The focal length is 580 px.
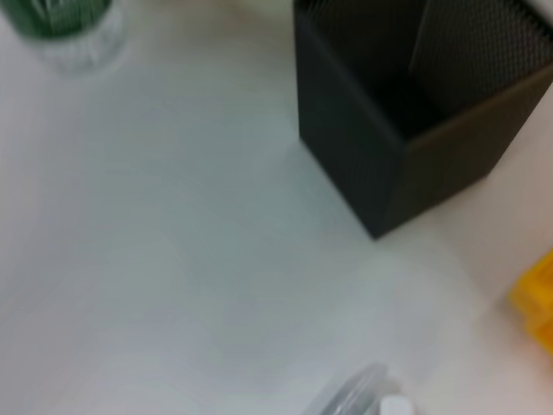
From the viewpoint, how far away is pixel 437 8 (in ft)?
0.840

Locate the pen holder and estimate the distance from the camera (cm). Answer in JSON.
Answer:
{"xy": [429, 98], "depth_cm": 30.8}

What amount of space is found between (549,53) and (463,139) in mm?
41

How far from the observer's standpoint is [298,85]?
0.261m

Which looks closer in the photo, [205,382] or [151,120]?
[205,382]

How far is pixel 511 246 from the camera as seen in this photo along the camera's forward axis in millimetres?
285

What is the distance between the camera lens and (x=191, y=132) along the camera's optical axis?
322 millimetres

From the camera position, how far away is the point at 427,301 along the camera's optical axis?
10.95 inches

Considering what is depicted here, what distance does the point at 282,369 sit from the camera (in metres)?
0.271

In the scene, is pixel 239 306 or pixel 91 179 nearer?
pixel 239 306

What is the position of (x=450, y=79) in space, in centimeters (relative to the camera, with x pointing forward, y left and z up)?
(27.9, -8.3, 6.1)

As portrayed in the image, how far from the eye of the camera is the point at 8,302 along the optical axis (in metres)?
0.292

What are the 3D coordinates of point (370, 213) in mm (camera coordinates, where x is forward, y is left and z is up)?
(269, -43, -3)

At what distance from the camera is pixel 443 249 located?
28.7 centimetres

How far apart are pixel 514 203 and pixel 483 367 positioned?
0.084m

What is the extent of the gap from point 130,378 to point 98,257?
0.063 metres

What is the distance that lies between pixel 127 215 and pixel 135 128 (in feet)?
0.170
